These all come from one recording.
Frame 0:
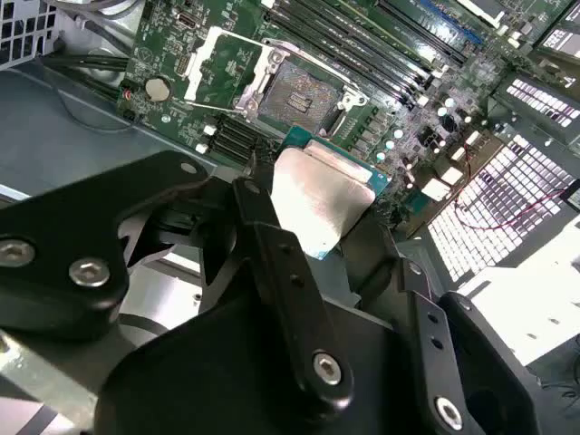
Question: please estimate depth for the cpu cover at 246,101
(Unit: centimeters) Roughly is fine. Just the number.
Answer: 31

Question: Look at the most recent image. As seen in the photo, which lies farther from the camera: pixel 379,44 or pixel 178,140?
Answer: pixel 178,140

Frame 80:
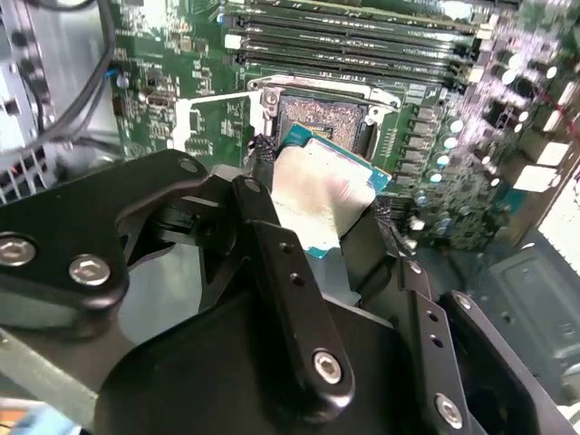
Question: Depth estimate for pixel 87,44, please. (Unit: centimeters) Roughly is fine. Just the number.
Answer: 24

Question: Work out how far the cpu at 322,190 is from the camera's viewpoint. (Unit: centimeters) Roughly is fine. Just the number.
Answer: 14

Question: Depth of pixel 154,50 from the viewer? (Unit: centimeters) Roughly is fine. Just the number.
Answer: 23

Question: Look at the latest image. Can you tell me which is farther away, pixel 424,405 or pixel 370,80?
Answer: pixel 370,80

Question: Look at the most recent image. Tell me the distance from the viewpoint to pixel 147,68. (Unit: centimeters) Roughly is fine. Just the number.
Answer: 23

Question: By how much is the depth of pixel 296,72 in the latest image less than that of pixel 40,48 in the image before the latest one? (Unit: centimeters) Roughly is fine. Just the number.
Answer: 6

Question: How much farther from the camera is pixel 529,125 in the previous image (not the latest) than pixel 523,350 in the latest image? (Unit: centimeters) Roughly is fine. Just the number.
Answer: 7

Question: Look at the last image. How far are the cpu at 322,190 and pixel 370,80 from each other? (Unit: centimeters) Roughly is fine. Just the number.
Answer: 12

